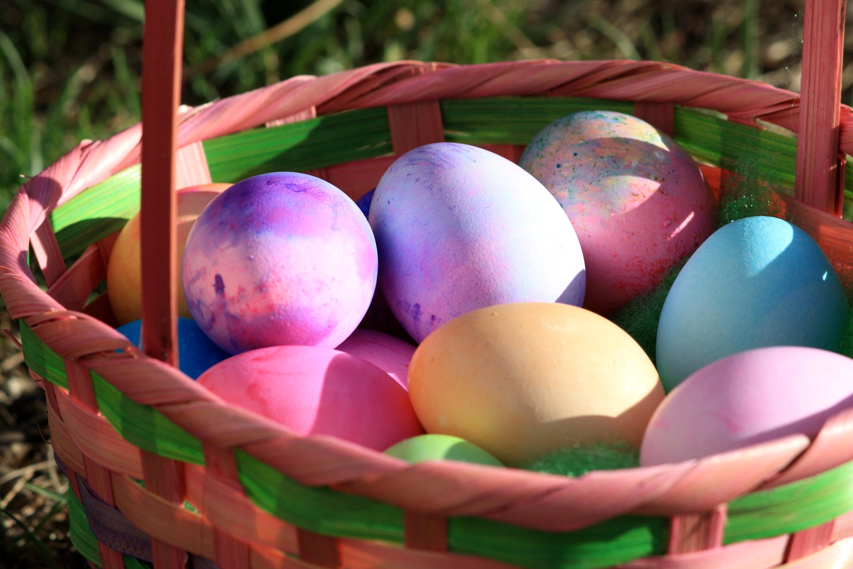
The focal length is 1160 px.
Teleop here, how wide is the lavender and purple egg at (469,236) so I can set the jaws?
[A] 2.8 cm
[B] 5.0 cm
Answer: B
How far does the yellow egg at (533,380) lie from the point of view of this shot?
[A] 48.0 cm
[B] 95.3 cm
[C] 12.2 cm
[D] 24.2 cm
Answer: D
I'd like the real length of the yellow egg at (533,380), please.
[A] 11.4 cm
[B] 24.5 cm
[C] 5.3 cm
[D] 2.5 cm
Answer: C
Measure the blue egg at (749,297) to the pale pink egg at (317,393), straight line.
[A] 2.5 cm
[B] 6.5 cm
[C] 10.4 cm
[D] 4.0 cm
Answer: C
